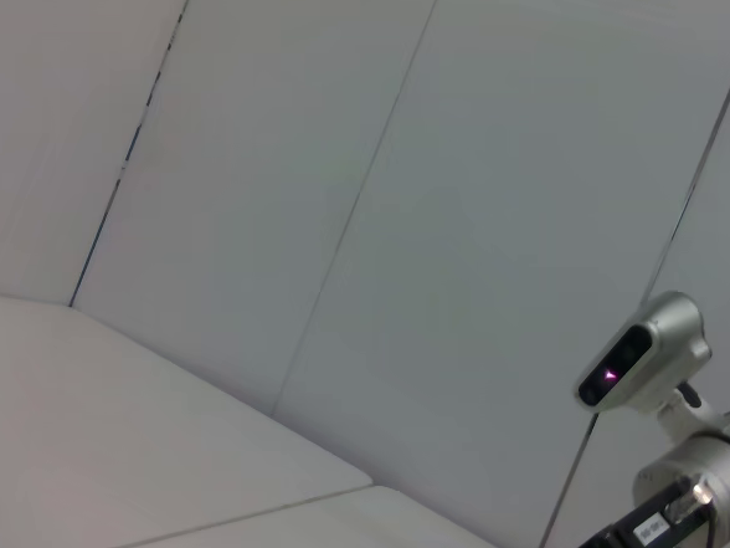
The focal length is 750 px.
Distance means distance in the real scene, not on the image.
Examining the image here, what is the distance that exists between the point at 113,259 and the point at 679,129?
80.1cm

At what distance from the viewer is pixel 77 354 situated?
3.034 ft

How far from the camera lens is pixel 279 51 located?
108.5 centimetres

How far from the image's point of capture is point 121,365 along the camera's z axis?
0.952 meters

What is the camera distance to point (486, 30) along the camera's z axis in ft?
3.166

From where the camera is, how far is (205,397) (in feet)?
3.188

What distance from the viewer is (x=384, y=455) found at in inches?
37.00

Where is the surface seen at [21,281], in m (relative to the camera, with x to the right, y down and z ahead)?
(-0.487, 0.011, 1.075)

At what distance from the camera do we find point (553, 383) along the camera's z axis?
87.1 centimetres

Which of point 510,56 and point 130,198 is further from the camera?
point 130,198

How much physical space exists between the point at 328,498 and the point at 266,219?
16.52 inches

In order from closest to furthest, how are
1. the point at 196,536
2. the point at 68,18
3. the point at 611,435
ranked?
1. the point at 196,536
2. the point at 611,435
3. the point at 68,18

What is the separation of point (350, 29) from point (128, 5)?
1.054ft

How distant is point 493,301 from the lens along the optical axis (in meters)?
0.911

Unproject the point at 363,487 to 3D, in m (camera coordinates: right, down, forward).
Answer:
(-0.002, 0.247, 0.875)

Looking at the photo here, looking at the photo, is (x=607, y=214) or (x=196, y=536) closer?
(x=196, y=536)

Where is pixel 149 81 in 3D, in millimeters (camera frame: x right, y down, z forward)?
(-327, -292, 1150)

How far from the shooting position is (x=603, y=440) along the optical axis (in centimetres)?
84.2

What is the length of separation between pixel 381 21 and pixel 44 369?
614 mm

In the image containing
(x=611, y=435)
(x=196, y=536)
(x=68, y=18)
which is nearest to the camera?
(x=196, y=536)

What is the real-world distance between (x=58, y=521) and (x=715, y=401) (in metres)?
0.642

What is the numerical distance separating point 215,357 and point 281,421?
13.8cm

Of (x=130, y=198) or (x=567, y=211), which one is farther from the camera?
(x=130, y=198)
